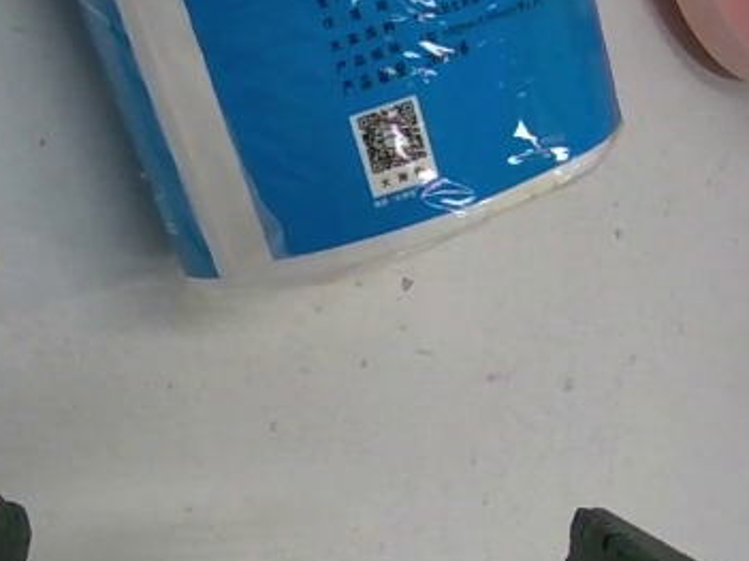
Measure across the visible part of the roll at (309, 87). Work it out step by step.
Physical size ≈ 10.5 cm
Opposite edges: (114, 87), (613, 87)
Size in pixels = 613 - 114 = 499 px
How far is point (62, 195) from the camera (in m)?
0.232
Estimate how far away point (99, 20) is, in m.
0.188
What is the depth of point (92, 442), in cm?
24.2
